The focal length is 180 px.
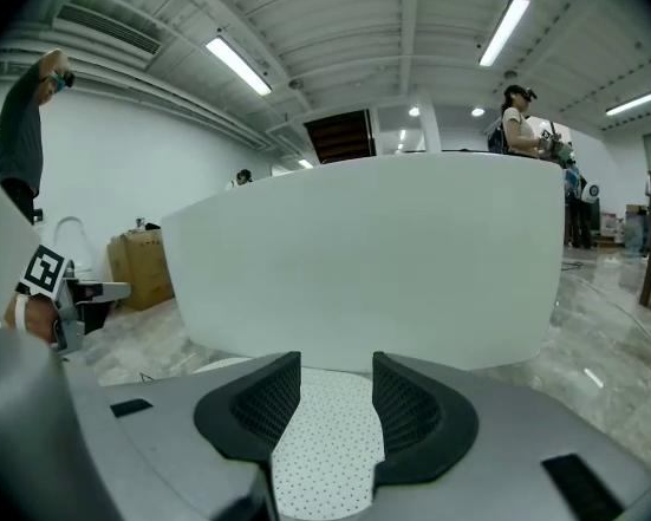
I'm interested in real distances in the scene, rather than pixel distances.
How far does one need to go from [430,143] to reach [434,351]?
10.491 ft

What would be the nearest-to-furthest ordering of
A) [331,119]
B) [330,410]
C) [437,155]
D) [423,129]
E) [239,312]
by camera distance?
[437,155], [330,410], [239,312], [423,129], [331,119]

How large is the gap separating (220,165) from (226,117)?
84.7cm

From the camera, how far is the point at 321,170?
37.4cm

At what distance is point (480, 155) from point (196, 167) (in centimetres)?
341.2

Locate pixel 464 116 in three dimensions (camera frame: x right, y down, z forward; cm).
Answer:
(343.1, -371.0, 302.8)

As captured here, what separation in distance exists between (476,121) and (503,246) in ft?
19.135

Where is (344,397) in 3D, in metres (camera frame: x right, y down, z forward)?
(0.044, 0.358, 0.396)

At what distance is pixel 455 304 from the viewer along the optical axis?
34.5 cm

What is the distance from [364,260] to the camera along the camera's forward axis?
0.388m

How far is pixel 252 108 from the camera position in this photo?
259.3 cm

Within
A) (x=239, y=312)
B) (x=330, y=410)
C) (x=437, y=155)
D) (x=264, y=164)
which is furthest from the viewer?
(x=264, y=164)

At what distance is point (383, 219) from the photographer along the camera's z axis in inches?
14.07

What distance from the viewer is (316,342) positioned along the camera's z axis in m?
0.476

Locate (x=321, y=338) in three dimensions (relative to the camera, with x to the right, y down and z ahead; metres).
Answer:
(-0.012, 0.214, 0.467)

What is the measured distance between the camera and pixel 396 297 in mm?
384

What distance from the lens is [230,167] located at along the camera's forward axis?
3.046 meters

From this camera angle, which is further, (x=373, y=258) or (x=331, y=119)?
(x=331, y=119)

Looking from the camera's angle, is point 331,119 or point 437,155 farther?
point 331,119

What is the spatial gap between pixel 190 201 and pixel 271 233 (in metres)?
2.794

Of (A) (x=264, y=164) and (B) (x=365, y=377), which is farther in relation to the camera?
(A) (x=264, y=164)

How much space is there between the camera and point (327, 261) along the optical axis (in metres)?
0.413

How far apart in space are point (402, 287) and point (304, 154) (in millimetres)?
5041
